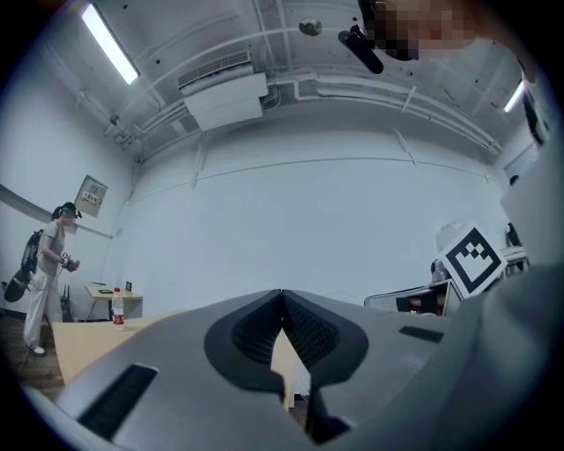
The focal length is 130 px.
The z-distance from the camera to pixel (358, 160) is 121.3 centimeters.
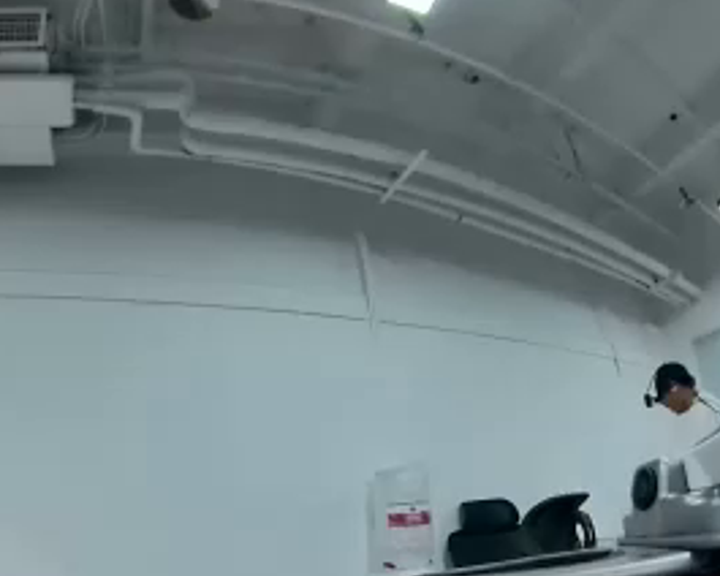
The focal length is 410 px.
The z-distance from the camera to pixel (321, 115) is 251.7 centimeters.
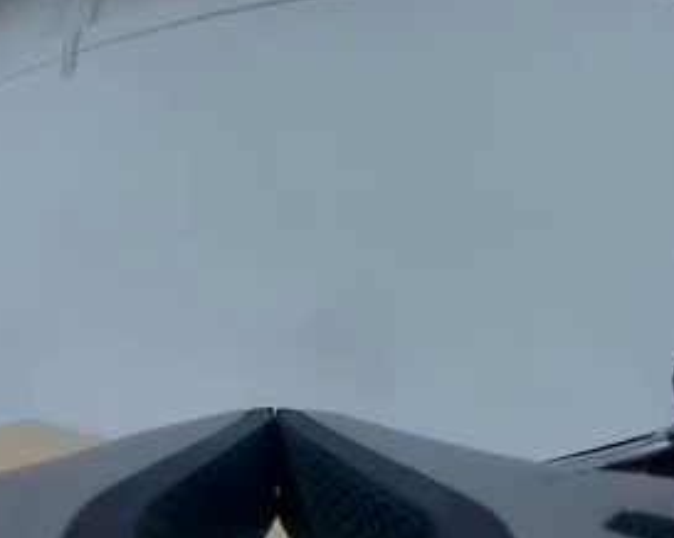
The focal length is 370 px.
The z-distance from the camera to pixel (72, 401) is 94.6 centimeters.
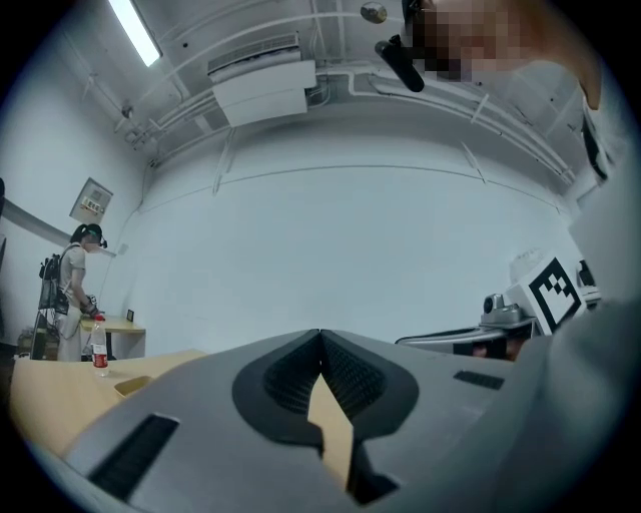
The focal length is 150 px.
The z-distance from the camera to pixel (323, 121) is 145.4 centimeters.
